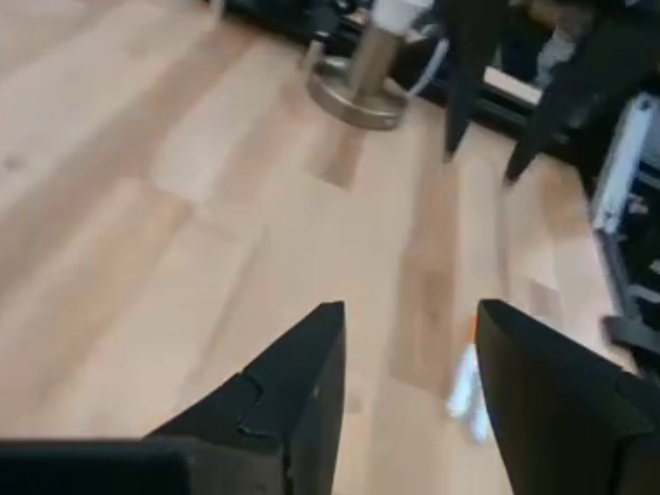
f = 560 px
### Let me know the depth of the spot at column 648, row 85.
around 25.2 cm

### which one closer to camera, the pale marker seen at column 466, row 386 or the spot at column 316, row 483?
the spot at column 316, row 483

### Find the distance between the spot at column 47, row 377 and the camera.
around 24.6 cm

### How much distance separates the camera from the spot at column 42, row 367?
around 24.9 cm

